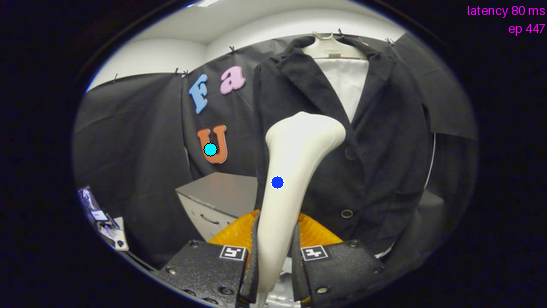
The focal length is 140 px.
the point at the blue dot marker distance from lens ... 12 cm.
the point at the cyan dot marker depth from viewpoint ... 96 cm.
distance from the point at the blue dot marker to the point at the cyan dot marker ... 99 cm.
